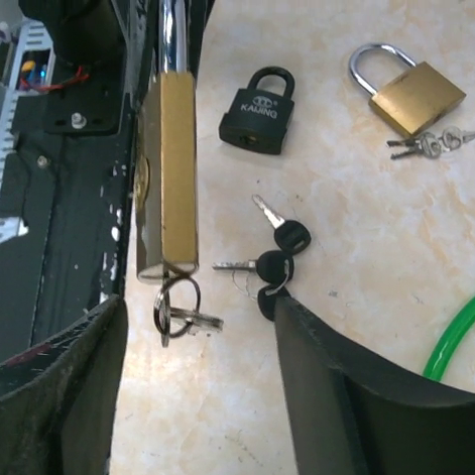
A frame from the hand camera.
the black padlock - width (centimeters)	5.0
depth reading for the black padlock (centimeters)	36.7
